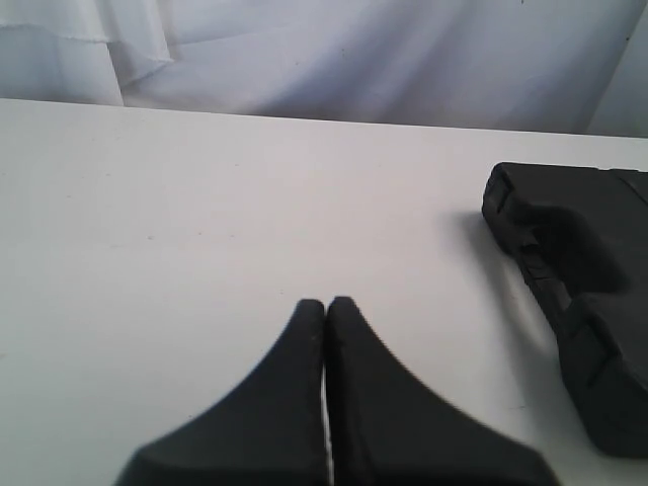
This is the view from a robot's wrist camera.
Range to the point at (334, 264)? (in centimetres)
42.5 centimetres

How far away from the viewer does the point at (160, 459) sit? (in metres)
0.054 metres

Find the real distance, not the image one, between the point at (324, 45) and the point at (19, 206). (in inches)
20.1 inches

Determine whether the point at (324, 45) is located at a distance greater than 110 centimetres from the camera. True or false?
false

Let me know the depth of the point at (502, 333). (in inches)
14.5 inches

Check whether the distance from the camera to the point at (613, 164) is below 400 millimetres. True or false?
false

